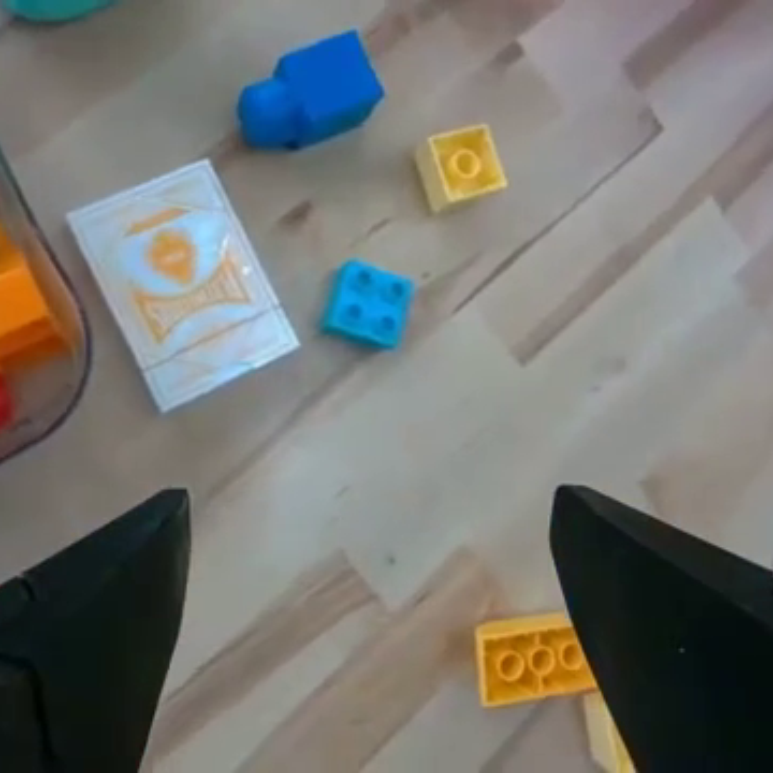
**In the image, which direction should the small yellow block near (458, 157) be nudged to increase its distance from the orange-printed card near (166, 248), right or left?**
right

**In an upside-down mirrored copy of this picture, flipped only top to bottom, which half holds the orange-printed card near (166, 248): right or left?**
left

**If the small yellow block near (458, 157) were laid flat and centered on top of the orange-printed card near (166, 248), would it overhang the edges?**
no

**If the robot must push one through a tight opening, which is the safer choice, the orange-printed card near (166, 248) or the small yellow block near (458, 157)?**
the small yellow block

